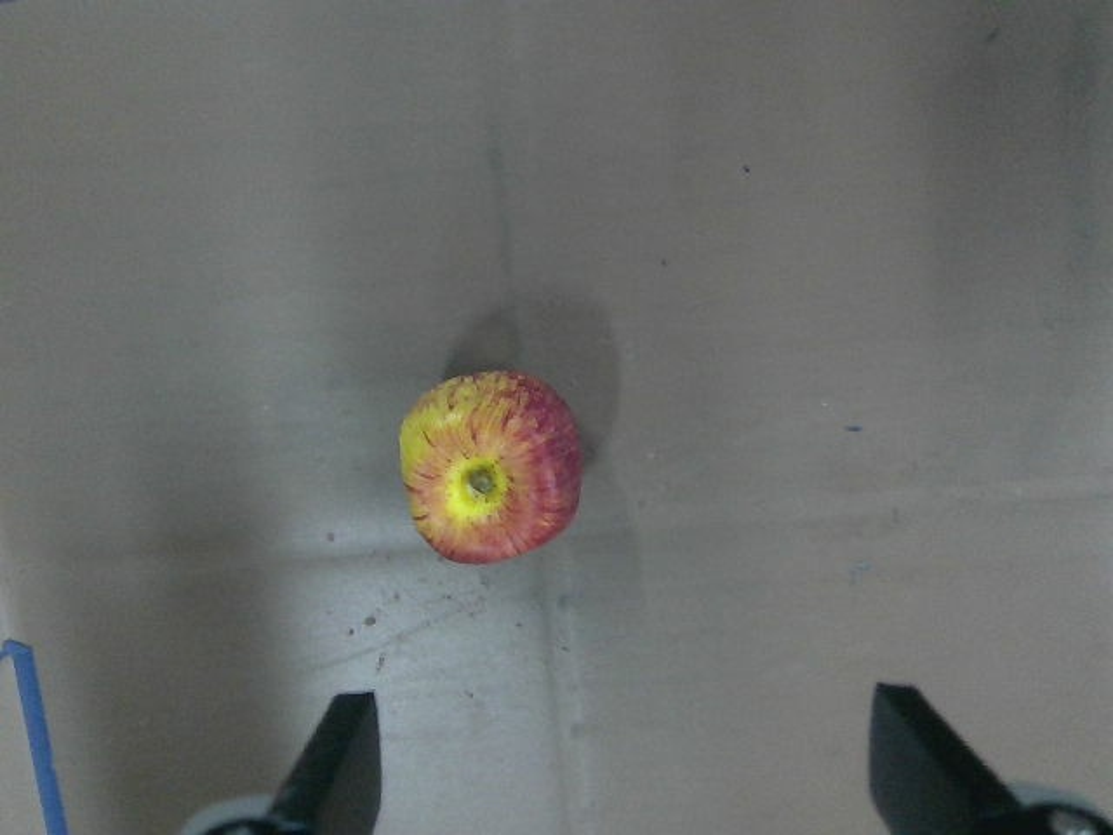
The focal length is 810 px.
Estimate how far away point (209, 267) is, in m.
0.323
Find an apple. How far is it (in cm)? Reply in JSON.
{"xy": [489, 442], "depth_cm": 26.8}
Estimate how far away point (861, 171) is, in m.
0.310
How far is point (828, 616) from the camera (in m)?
0.337
